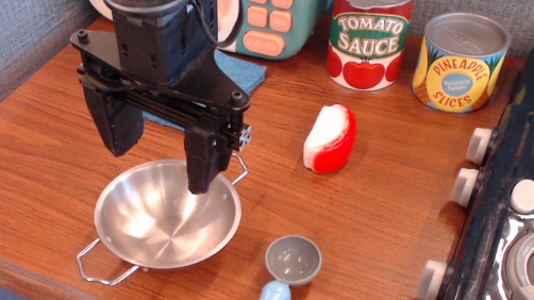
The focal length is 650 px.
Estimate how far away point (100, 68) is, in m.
0.326
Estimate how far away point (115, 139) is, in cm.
35.2
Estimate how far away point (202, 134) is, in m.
0.301
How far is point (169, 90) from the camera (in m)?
0.299
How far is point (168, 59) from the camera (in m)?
0.290
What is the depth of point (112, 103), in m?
0.336
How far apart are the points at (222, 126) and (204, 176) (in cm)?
3.0
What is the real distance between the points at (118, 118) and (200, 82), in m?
0.066
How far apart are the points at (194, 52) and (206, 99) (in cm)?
2.9
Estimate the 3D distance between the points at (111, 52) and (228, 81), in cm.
6.2
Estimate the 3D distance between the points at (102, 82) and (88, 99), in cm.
1.3
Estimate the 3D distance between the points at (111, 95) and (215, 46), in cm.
5.8
